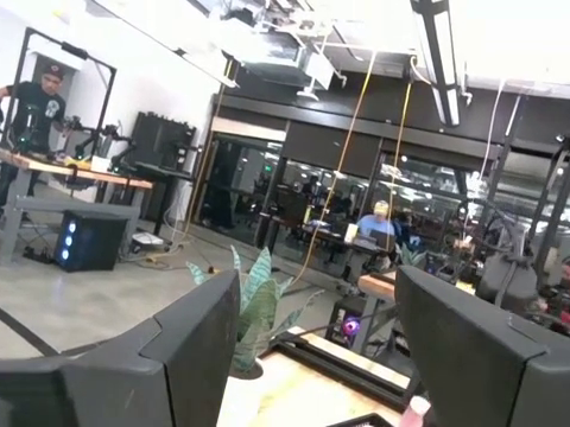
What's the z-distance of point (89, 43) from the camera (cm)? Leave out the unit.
400

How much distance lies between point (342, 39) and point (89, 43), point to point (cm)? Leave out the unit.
268

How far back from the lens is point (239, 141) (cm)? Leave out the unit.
505

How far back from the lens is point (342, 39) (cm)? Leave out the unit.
417

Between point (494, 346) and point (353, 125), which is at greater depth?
point (353, 125)

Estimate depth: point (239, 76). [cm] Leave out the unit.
517

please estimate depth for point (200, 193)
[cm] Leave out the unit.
517

